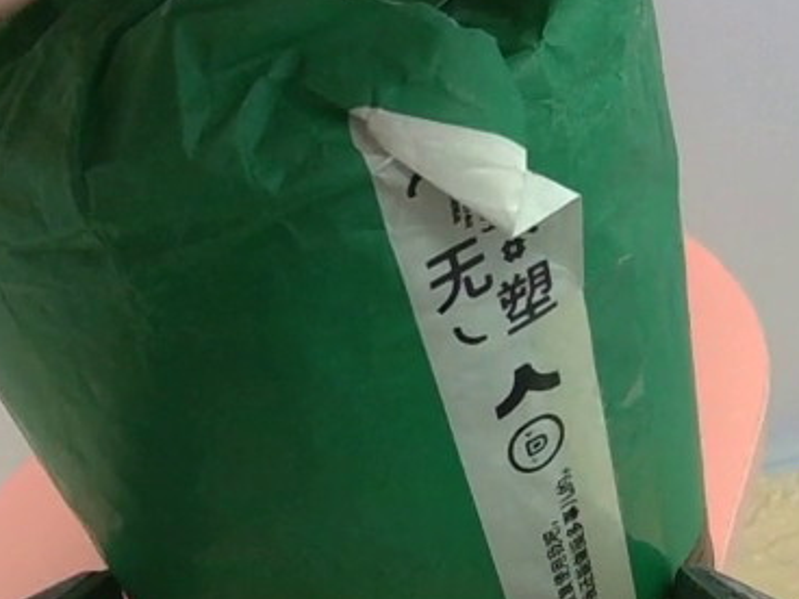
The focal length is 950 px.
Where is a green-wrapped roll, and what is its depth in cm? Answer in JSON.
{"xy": [278, 313], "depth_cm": 8.7}
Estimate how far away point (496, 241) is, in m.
0.089
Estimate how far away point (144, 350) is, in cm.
9.0
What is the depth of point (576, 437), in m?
0.106
